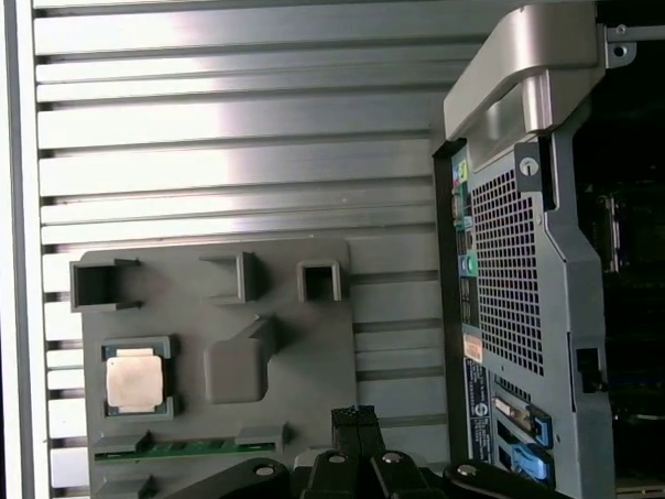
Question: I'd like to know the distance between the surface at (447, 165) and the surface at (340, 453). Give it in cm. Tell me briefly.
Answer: 28.0 cm

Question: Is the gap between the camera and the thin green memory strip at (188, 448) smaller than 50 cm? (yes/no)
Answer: yes

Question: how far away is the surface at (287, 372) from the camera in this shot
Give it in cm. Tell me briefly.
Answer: Depth: 35.1 cm.

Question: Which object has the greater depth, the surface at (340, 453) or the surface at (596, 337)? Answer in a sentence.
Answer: The surface at (596, 337) is deeper.

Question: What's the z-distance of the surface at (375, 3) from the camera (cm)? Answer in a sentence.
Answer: I'd say 37.3 cm.

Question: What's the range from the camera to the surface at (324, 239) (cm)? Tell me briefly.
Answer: Approximately 35.9 cm.

